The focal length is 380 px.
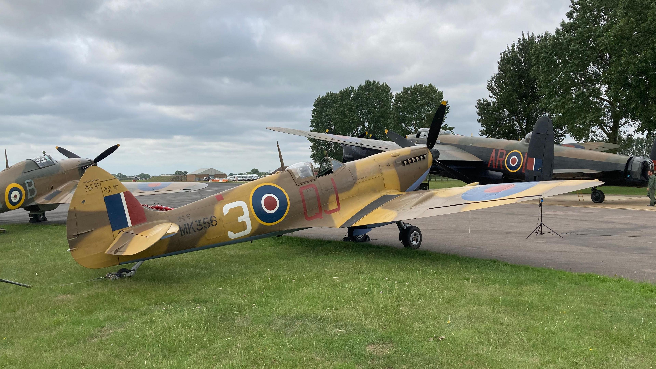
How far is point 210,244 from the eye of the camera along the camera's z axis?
275 inches

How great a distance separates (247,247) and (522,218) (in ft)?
33.7

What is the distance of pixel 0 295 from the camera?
18.4 ft

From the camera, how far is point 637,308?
470cm

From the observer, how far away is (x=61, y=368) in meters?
3.45

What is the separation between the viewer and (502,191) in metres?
7.87

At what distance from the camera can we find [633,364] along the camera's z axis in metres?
3.33

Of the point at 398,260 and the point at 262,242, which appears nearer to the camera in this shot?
the point at 398,260

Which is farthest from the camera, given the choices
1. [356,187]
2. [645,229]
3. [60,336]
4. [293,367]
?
[645,229]

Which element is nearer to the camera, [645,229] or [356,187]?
[356,187]

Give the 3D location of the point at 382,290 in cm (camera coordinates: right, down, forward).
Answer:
(80, 154, 559)

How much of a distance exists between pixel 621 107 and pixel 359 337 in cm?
3078

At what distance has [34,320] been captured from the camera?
15.1 feet

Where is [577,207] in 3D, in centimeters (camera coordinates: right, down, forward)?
(1117, 104, 1719)

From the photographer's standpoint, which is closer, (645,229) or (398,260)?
(398,260)

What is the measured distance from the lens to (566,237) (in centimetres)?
1010

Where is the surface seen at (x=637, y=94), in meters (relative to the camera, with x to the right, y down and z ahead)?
(19.68, -5.74, 24.45)

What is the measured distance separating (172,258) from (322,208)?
133 inches

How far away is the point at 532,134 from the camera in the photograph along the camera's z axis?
38.5 ft

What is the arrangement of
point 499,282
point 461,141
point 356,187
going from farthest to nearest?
point 461,141 → point 356,187 → point 499,282

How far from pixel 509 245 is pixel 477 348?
636 cm

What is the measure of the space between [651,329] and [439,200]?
4.41 m

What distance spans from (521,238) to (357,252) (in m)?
4.75
